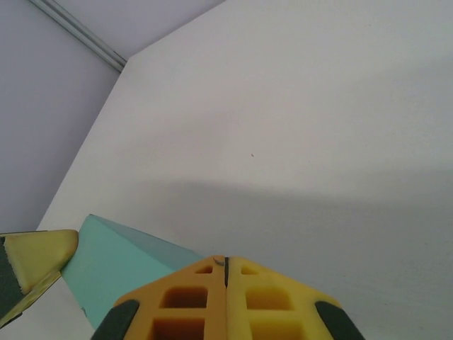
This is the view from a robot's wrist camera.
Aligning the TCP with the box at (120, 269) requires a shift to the left.
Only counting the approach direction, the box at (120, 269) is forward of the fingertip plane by 4 cm.
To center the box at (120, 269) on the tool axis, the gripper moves 6 cm left and 4 cm down.
